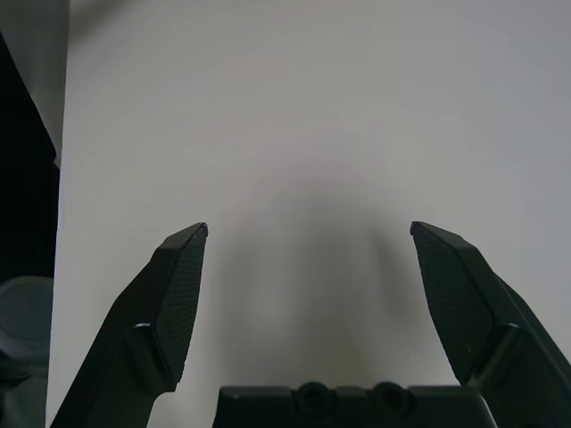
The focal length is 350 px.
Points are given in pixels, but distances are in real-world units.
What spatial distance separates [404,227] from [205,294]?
0.335 feet

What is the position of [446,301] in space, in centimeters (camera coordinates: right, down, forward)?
(4.7, 2.5, 9.9)

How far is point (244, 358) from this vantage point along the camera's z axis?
15.5cm

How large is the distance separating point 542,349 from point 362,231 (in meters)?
0.108

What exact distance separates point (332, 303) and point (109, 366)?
110 mm

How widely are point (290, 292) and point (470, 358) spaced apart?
0.299ft

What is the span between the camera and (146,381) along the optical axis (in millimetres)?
82

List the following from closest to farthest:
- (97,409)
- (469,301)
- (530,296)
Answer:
(97,409)
(469,301)
(530,296)

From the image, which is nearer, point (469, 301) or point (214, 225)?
point (469, 301)

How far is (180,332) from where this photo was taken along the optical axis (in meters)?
0.094

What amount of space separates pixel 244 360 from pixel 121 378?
0.295 ft

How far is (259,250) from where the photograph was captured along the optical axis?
0.176m

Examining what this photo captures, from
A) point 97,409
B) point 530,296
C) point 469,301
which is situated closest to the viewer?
point 97,409

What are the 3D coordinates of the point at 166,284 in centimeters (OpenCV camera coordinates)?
(-2.9, 1.8, 8.7)

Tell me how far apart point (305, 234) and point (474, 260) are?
93 mm

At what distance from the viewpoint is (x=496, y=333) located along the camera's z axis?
0.250ft

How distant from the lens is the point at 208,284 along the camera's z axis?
0.559ft

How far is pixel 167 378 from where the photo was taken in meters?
0.086

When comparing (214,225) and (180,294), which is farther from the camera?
(214,225)

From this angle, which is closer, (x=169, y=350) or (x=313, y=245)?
(x=169, y=350)

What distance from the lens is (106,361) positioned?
6.9cm

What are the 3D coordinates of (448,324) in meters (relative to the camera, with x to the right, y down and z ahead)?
(0.047, 0.031, 0.098)

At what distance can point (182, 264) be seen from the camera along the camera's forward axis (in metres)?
0.099
